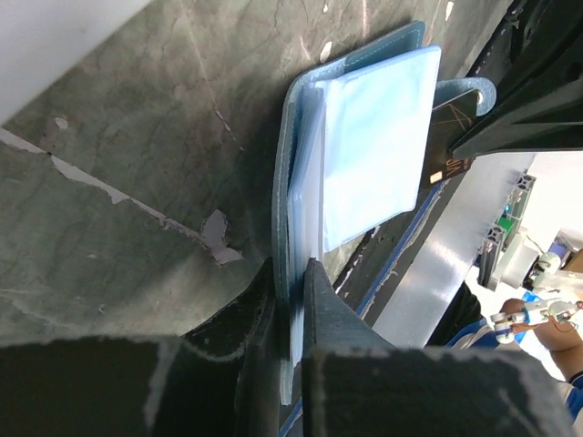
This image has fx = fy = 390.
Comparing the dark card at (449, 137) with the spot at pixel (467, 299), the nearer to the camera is the dark card at (449, 137).
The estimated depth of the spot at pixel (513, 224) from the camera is 82.2 cm.
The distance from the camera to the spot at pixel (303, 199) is 12.1 cm.
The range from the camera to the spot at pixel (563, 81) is 18.4 cm.
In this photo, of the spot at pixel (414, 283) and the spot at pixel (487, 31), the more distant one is the spot at pixel (414, 283).
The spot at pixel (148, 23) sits 9.8 cm from the camera.
